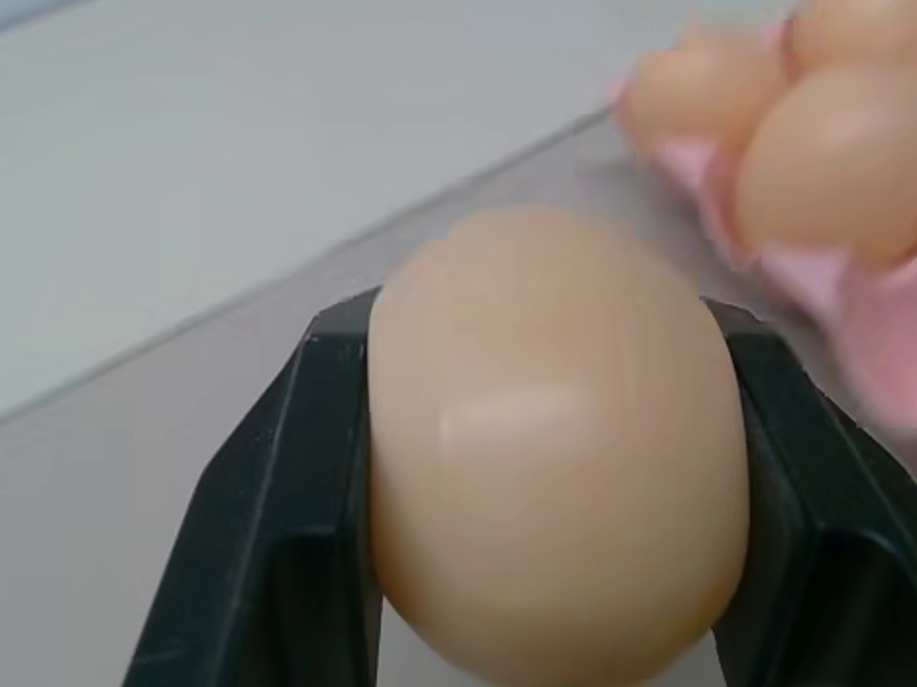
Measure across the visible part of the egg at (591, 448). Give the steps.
Physical size ≈ 3.2 cm
Edges: (372, 452), (743, 446)
Size in pixels = sqrt((743 - 372)^2 + (452 - 446)^2) = 371 px
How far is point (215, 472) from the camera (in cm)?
6.5
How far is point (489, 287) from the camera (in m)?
0.072
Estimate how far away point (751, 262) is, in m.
0.148
